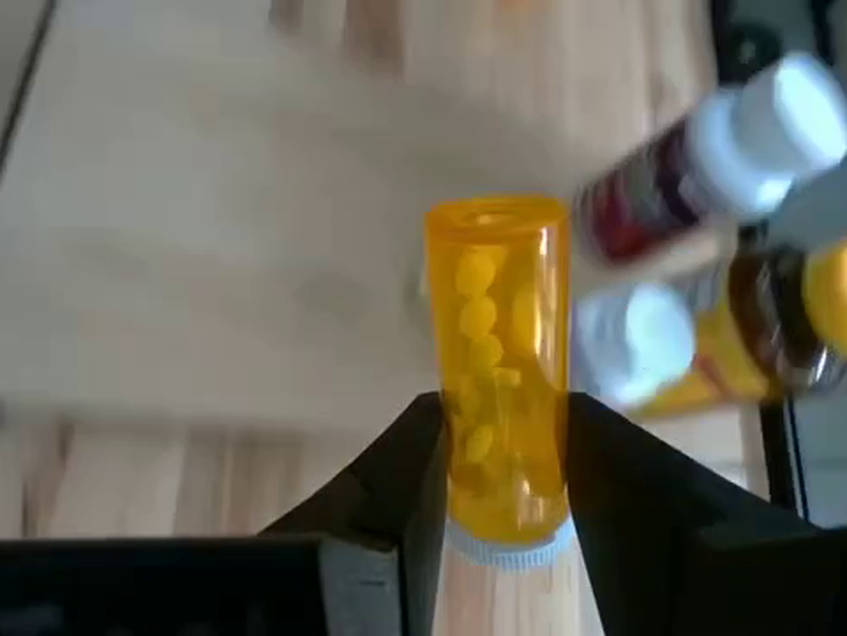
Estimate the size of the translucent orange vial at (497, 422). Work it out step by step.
Actual size ≈ 6.4 cm
Edge pixels: (497, 198), (497, 562)
Apparent size = 562 - 198 = 364 px
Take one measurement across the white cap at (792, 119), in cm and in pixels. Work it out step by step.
Actual size ≈ 4.9 cm
Edge pixels: (762, 73), (825, 169)
Apparent size = √((825 - 762)² + (169 - 73)²) = 115 px
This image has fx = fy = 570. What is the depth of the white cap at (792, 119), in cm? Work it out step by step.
Distance = focal length × actual size / apparent size = 570 × 4.9 / 115 = 24.3 cm
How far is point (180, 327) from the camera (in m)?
0.22
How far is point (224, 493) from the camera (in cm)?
25.0
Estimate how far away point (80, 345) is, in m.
0.20
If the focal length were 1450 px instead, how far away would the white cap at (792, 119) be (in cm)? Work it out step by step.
Distance = focal length × actual size / apparent size = 1450 × 4.9 / 115 = 61.8 cm
